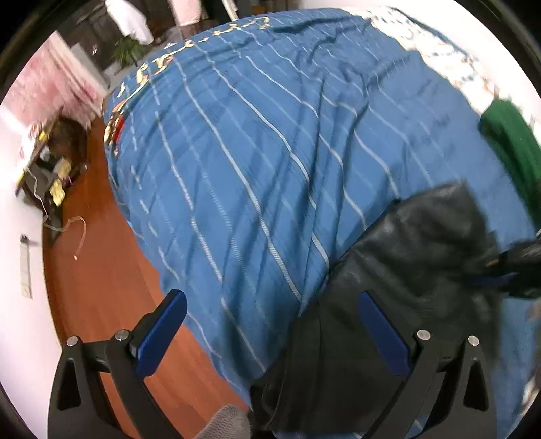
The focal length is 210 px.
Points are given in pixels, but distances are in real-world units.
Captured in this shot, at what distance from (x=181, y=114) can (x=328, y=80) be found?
23.3 cm

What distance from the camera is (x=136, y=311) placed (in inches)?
28.18

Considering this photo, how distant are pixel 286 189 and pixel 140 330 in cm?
17.0

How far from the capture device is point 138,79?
312mm

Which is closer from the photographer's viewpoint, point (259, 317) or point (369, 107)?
point (259, 317)

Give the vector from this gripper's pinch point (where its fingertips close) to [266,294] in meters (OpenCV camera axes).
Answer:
(-0.004, 0.019, 0.041)

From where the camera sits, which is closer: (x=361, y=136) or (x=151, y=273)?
(x=361, y=136)

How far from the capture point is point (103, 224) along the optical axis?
2.780 feet

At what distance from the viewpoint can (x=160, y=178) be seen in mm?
231

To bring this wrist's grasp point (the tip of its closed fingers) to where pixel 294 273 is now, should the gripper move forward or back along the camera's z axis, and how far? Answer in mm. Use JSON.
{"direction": "forward", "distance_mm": 44}

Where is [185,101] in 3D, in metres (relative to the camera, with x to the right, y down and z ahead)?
(-0.138, -0.209, 0.266)

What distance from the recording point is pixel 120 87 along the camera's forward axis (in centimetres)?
32.5

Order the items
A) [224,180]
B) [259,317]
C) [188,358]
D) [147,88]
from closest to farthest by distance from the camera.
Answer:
[259,317] < [224,180] < [147,88] < [188,358]

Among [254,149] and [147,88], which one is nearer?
[254,149]

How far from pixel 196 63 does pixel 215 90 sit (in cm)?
13.5

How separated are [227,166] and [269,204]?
70 millimetres

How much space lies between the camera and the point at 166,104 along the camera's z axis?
270mm

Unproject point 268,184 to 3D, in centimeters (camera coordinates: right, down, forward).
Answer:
(-0.3, -4.7, 20.4)

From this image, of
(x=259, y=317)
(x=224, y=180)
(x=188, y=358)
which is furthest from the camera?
(x=188, y=358)

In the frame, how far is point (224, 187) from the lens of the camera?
20.8 cm

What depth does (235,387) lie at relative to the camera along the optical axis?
0.18 metres

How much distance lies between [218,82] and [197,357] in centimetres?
86.9

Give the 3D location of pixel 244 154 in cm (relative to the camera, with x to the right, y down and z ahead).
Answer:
(-3.0, -8.5, 22.0)

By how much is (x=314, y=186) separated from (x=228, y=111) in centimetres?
16.3

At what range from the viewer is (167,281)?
22.2 centimetres

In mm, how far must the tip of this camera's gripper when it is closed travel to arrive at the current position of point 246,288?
51

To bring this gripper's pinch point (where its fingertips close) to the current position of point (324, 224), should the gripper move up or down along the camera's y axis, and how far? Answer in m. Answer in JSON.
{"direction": "up", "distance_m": 0.041}
